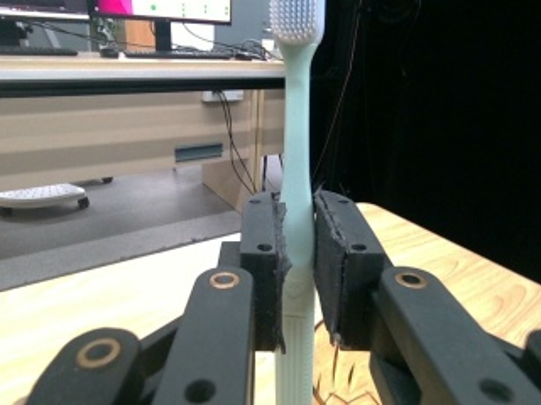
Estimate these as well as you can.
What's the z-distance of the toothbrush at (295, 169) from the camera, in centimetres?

10.8 centimetres.

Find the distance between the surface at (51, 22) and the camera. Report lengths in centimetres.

148.4 centimetres.

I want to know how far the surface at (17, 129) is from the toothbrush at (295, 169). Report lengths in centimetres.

136.4 centimetres.

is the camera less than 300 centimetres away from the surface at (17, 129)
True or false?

True.

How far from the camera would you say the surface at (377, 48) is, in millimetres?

1436 millimetres.

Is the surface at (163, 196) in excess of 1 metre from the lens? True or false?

True.

